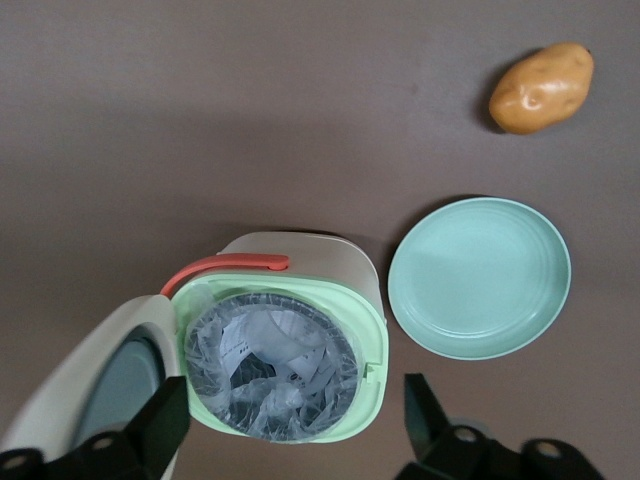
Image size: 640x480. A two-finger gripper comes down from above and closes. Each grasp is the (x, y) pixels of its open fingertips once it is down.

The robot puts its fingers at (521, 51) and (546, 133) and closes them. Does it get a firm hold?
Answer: Yes

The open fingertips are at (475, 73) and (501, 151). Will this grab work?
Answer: No

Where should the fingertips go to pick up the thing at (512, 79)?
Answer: [[518, 49], [550, 134]]

